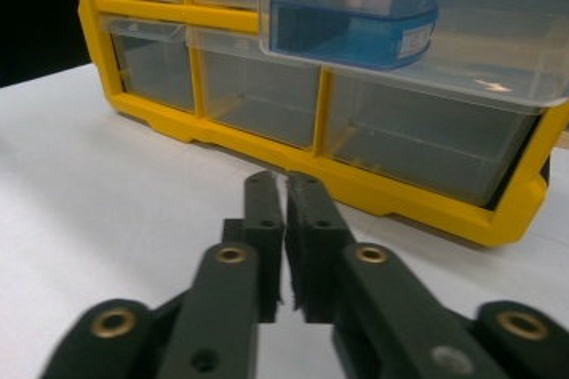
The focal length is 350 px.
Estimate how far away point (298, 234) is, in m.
0.087
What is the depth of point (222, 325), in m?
0.054
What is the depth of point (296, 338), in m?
0.175
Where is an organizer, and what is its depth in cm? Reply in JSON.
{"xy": [422, 143], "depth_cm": 21.4}
